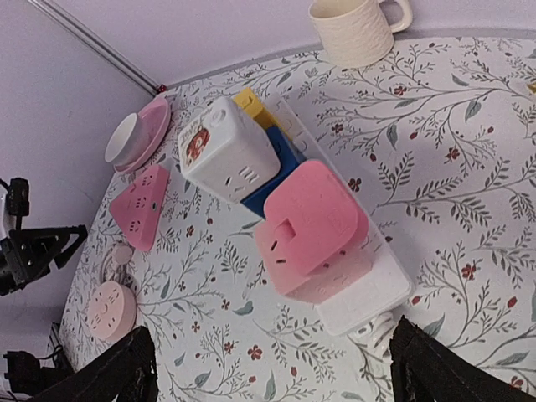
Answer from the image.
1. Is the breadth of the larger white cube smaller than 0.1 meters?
Yes
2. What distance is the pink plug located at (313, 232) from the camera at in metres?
0.164 meters
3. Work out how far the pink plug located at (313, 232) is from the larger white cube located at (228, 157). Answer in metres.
0.076 meters
